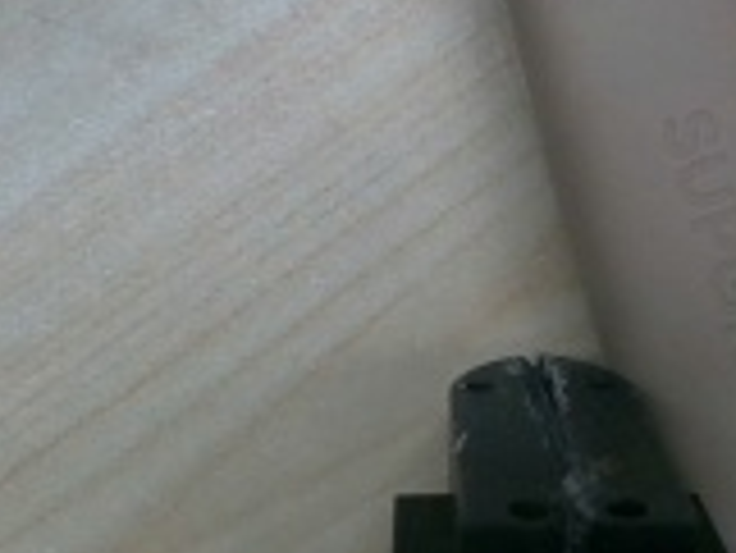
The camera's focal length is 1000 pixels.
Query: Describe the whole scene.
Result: A dark gripper with scuff marks along its middle reaches in from the bottom of the picture, over a pale wooden surface. On the right is a smooth, dull pinkish-grey object with faint raised or pressed lettering on it. The picture is blurry and softly lit.
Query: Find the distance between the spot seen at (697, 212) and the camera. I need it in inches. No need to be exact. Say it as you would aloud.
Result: Five inches
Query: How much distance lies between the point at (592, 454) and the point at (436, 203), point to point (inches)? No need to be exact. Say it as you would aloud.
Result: Three inches
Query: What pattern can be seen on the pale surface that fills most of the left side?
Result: Diagonal wood grain lines
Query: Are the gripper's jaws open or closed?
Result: The gripper's jaws are closed, with the two halves pressed together.
